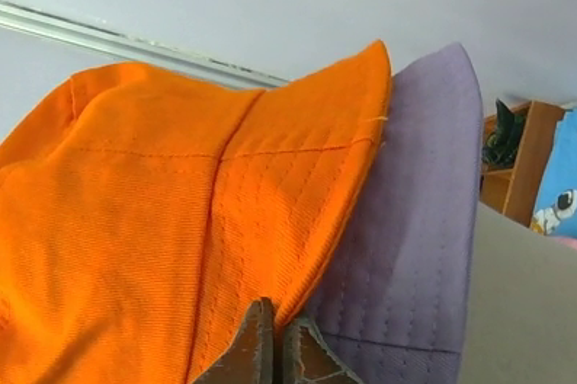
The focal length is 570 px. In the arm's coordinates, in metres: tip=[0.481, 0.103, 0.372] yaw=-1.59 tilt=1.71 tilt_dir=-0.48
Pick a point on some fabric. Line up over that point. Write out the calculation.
Fabric: at (390, 301)
Going straight down, the gripper lands at: (338, 332)
Offset right in the image ≈ 0.013 m
Offset up in the image ≈ -0.002 m
Image right, in the arm's axes = (cos(yaw), sin(yaw)) = (cos(-1.59), sin(-1.59)) = (-0.019, -1.000)
Image up, in the arm's axes = (-sin(yaw), cos(yaw)) = (1.000, -0.019)
Move = offset right × image right + offset up × image up = 0.013 × (-0.019, -1.000) + (-0.002) × (1.000, -0.019) = (-0.002, -0.013) m
New position = tip + move = (0.481, 0.103) + (-0.002, -0.013) = (0.479, 0.090) m
Length of the move = √((-0.002)² + (-0.013)²) = 0.013 m
Lined up to begin with (within 0.02 m)? 0.013 < 0.02, so yes
